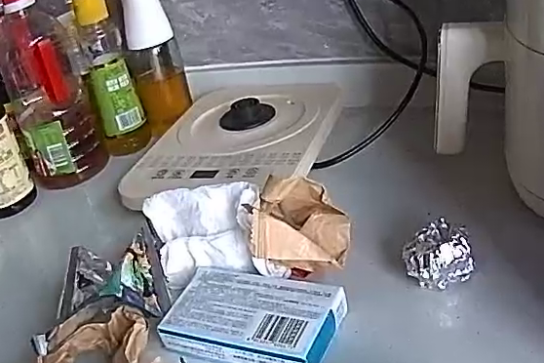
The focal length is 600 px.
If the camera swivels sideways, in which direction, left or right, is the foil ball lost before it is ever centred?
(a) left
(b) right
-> (a)
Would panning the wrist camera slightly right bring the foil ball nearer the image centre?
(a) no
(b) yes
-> (b)
